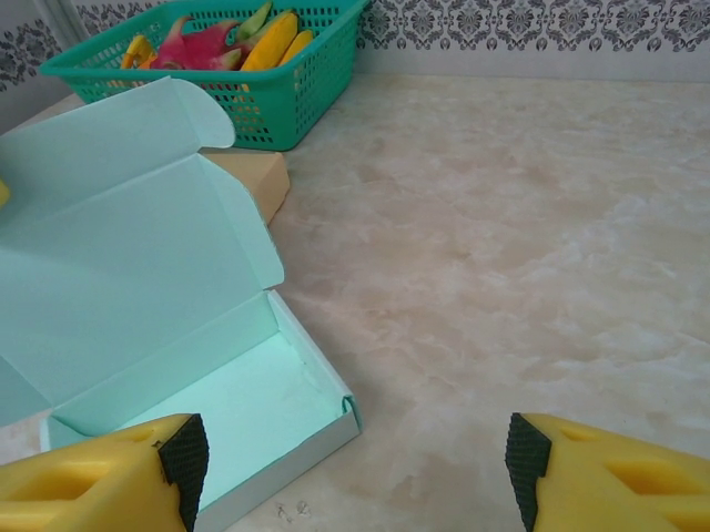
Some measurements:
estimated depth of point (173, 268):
10 in
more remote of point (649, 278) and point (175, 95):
point (649, 278)
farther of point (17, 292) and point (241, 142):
point (241, 142)
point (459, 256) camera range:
14 in
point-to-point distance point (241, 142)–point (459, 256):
12 in
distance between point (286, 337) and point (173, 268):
4 in
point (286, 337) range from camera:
12 in
